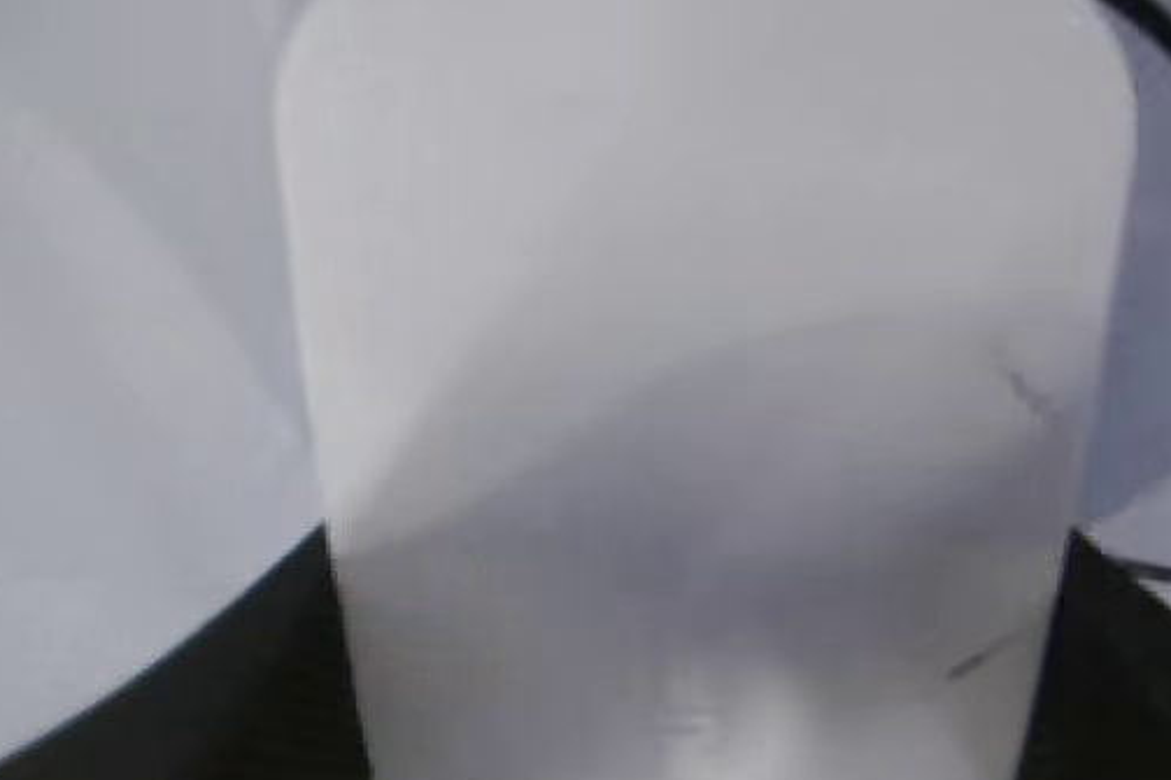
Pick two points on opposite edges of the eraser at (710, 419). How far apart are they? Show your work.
True size ~ 6.1 cm
Endpoints: (313, 419), (1090, 419)
Size in the image = 1090 - 313 = 777 px
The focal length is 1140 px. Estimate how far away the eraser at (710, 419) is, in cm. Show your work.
Distance from the camera = focal length * true size / size in the image = 1140 * 6.1 / 777 = 8.9 cm
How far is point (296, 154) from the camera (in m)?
0.083
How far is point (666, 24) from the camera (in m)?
0.079
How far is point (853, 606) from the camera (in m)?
0.094
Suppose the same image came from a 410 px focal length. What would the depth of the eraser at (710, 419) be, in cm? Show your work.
Distance from the camera = focal length * true size / size in the image = 410 * 6.1 / 777 = 3.2 cm
